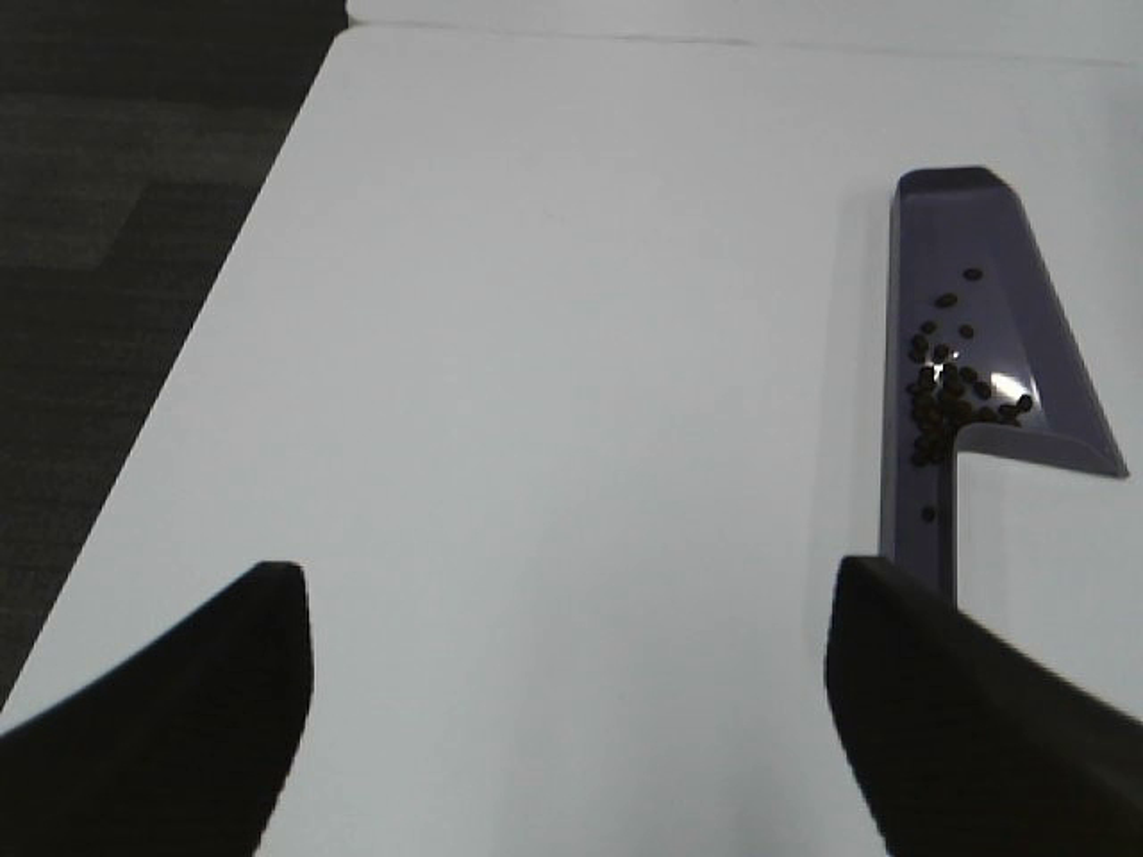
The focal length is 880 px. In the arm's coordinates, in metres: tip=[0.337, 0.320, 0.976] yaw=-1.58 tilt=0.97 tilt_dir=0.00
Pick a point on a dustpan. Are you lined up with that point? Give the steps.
Dustpan: at (1001, 340)
Where the gripper would land, going straight down: below the picture
Gap right in the picture ≈ 0.237 m
Gap up in the picture ≈ 0.251 m
Picture right, in the arm's axes = (cos(yaw), sin(yaw)) = (cos(-1.58), sin(-1.58)) = (-0.009, -1.000)
Picture up, in the arm's axes = (-sin(yaw), cos(yaw)) = (1.000, -0.009)
Move = gap right × picture right + gap up × picture up = 0.237 × (-0.009, -1.000) + 0.251 × (1.000, -0.009) = (0.249, -0.239) m
Target = tip + move = (0.337, 0.320) + (0.249, -0.239) = (0.586, 0.081) m
Length of the move = √(0.249² + (-0.239)²) = 0.345 m
Lined up (within 0.02 m)? 0.345 ≥ 0.02, so no
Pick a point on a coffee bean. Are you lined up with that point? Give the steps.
Coffee bean: at (943, 397)
Where the gripper would land, going straight down: below the picture
Gap right in the picture ≈ 0.196 m
Gap up in the picture ≈ 0.213 m
Picture right, in the arm's axes = (cos(yaw), sin(yaw)) = (cos(-1.58), sin(-1.58)) = (-0.009, -1.000)
Picture up, in the arm's axes = (-sin(yaw), cos(yaw)) = (1.000, -0.009)
Move = gap right × picture right + gap up × picture up = 0.196 × (-0.009, -1.000) + 0.213 × (1.000, -0.009) = (0.211, -0.198) m
Target = tip + move = (0.337, 0.320) + (0.211, -0.198) = (0.548, 0.122) m
Length of the move = √(0.211² + (-0.198)²) = 0.289 m
Lined up (within 0.02 m)? 0.289 ≥ 0.02, so no
